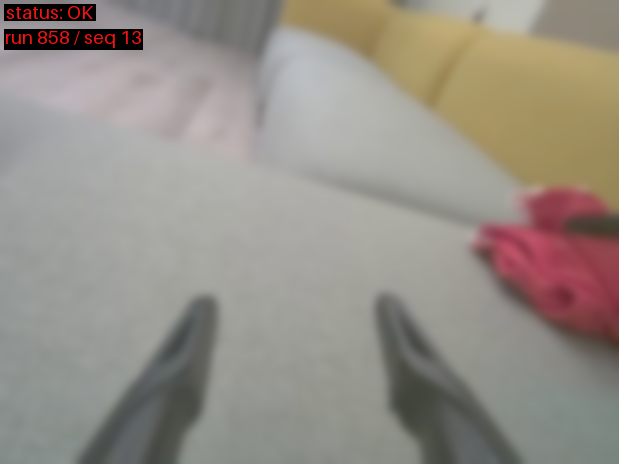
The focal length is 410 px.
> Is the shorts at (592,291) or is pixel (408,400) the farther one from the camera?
shorts at (592,291)
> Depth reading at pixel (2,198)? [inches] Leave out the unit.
8.7
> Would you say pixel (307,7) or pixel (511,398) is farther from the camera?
pixel (307,7)
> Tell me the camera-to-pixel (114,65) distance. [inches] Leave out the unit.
73.6
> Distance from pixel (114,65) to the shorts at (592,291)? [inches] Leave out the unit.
81.6
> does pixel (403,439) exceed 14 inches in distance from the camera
no
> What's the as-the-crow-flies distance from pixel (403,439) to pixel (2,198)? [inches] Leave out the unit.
9.8
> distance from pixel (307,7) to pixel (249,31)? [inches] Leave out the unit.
39.8
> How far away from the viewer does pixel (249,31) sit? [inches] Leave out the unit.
136.5
